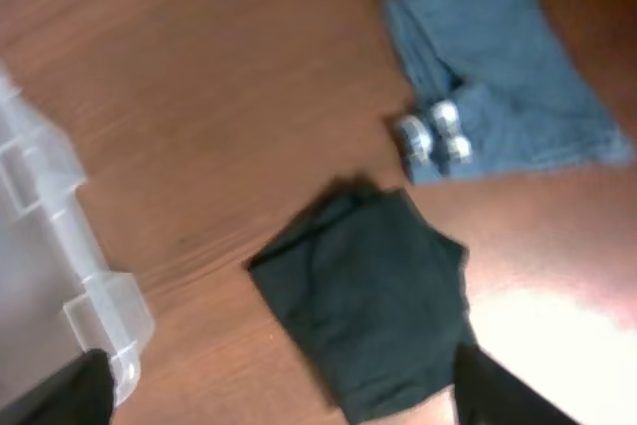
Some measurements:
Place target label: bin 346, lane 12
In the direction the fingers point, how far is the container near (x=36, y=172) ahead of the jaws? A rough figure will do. Moving straight along its axis, the tool tip reaches the level of the container near (x=36, y=172) after 238 mm.
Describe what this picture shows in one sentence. A dark folded cloth and a blue denim-like folded cloth lie on a brown wooden surface, with a whitish plastic container at the left edge and dark gripper fingers at the bottom.
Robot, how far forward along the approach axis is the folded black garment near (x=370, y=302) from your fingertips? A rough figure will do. The axial distance from the jaws to the folded black garment near (x=370, y=302) is 269 mm.
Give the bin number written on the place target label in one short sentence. The bin number is 346.
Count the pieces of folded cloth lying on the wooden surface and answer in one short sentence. There are two pieces of folded cloth.
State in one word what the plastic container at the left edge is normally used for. Storage
